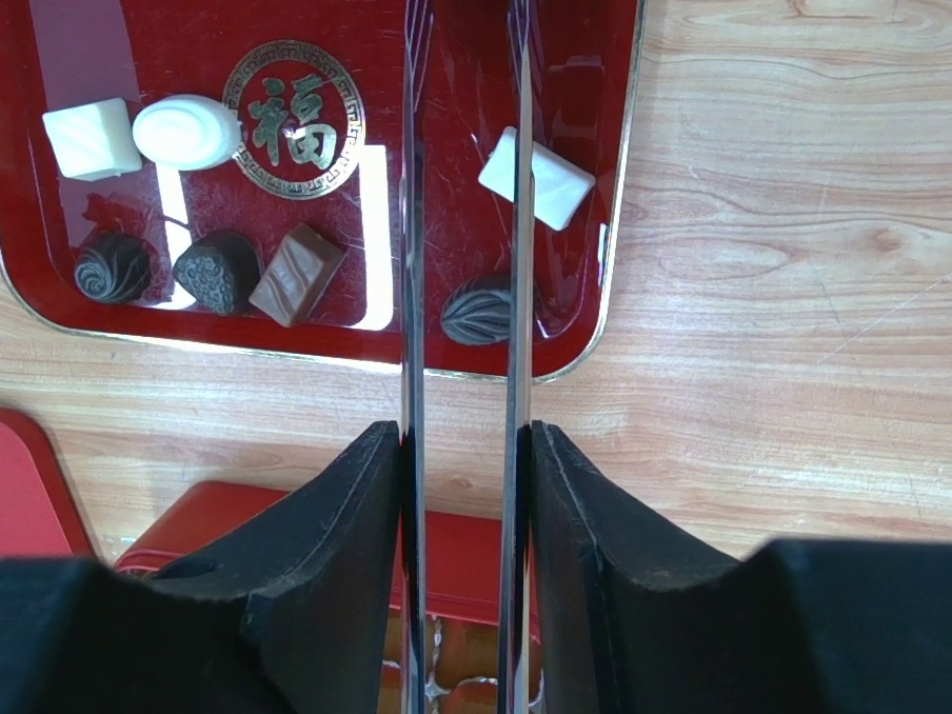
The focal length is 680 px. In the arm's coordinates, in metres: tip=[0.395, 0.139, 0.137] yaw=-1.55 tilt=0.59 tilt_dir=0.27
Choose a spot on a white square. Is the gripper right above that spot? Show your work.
White square: pixel (88, 129)
Going straight down, the gripper lands at: (513, 309)
Gap right in the picture ~ -0.156 m
Gap up in the picture ~ 0.068 m
Picture right, in the arm's axes = (cos(yaw), sin(yaw)) = (cos(-1.55), sin(-1.55)) = (0.021, -1.000)
Picture up, in the arm's axes = (-sin(yaw), cos(yaw)) = (1.000, 0.021)
Move = gap right * picture right + gap up * picture up = -0.156 * (0.021, -1.000) + 0.068 * (1.000, 0.021) = (0.065, 0.157) m
New position = tip + move = (0.395, 0.139) + (0.065, 0.157) = (0.460, 0.296) m
Length of the move = sqrt(0.065**2 + 0.157**2) = 0.170 m
Lined up (within 0.02 m)? 0.170 >= 0.02, so no
